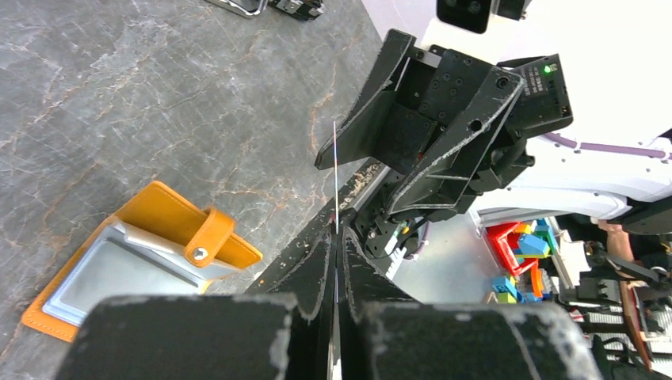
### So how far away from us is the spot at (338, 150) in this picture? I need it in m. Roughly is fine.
0.24 metres.

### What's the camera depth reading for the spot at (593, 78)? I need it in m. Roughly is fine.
0.58 metres.

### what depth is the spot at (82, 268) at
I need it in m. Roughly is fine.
0.25 metres.

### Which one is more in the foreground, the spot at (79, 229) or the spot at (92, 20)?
The spot at (79, 229).

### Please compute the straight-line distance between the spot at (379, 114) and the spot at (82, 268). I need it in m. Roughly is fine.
0.25 metres.

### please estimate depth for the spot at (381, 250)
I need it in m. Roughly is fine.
0.51 metres.

